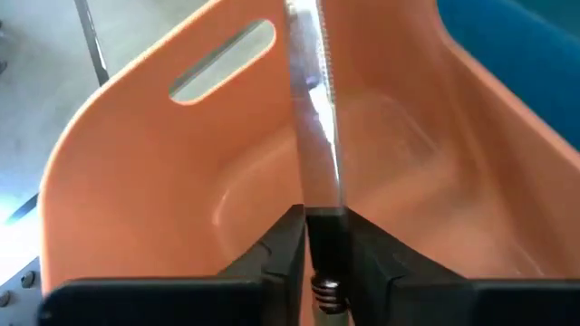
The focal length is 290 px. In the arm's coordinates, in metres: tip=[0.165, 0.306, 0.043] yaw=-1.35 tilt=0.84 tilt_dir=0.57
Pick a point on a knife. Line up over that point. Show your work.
Knife: pixel (316, 136)
Spot straight below the gripper: (319, 216)
Offset right in the image ~ 0.009 m
Offset up in the image ~ 0.014 m
Image right, in the arm's axes = (cos(yaw), sin(yaw)) = (cos(-1.35), sin(-1.35)) = (0.219, -0.976)
Image up, in the arm's axes = (-sin(yaw), cos(yaw)) = (0.976, 0.219)
Move = offset right * image right + offset up * image up = 0.009 * (0.219, -0.976) + 0.014 * (0.976, 0.219) = (0.016, -0.006) m
Target = tip + move = (0.165, 0.306) + (0.016, -0.006) = (0.181, 0.300) m
Length of the move = sqrt(0.016**2 + (-0.006)**2) = 0.017 m
Lined up before the move (within 0.02 m)? 0.017 < 0.02, so yes
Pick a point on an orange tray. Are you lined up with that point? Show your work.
Orange tray: pixel (136, 189)
Spot straight below the gripper: (319, 216)
Offset right in the image ~ -0.076 m
Offset up in the image ~ 0.014 m
Image right, in the arm's axes = (cos(yaw), sin(yaw)) = (cos(-1.35), sin(-1.35)) = (0.219, -0.976)
Image up, in the arm's axes = (-sin(yaw), cos(yaw)) = (0.976, 0.219)
Move = offset right * image right + offset up * image up = -0.076 * (0.219, -0.976) + 0.014 * (0.976, 0.219) = (-0.003, 0.077) m
Target = tip + move = (0.165, 0.306) + (-0.003, 0.077) = (0.162, 0.383) m
Length of the move = sqrt((-0.003)**2 + 0.077**2) = 0.077 m
Lined up (within 0.02 m)? 0.077 >= 0.02, so no
